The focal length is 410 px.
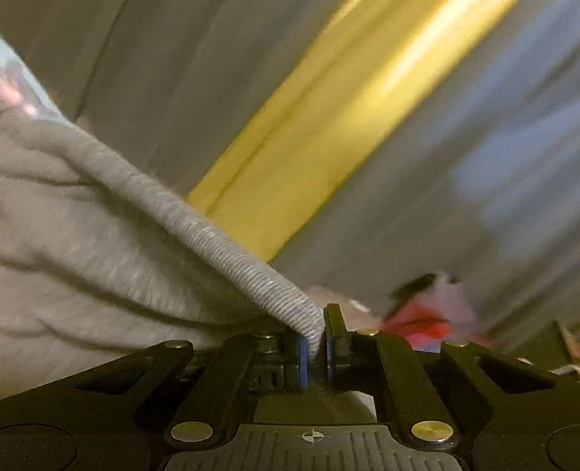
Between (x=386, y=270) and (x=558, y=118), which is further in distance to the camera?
(x=386, y=270)

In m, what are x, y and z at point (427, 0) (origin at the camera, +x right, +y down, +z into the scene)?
(0.327, -0.568, 0.830)

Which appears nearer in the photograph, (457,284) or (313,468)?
(313,468)

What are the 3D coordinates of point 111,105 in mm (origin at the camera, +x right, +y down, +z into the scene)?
(-506, -358, 1032)

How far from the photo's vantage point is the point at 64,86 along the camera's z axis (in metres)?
1.005

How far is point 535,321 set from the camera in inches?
54.56

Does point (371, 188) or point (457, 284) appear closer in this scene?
point (371, 188)

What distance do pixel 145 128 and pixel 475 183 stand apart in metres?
0.968

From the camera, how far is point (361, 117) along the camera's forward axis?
1016 mm

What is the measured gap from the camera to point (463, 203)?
1158 millimetres

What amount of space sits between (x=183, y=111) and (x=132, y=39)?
24.6cm

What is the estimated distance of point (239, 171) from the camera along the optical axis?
1129mm

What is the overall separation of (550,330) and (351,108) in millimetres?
1182

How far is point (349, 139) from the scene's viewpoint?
1.052 meters

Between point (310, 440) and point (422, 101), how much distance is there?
103.2 cm

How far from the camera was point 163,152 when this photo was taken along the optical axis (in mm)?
1108

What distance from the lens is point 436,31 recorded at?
87.1 centimetres

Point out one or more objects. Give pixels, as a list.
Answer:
- grey pants [54,226]
- yellow band [365,47]
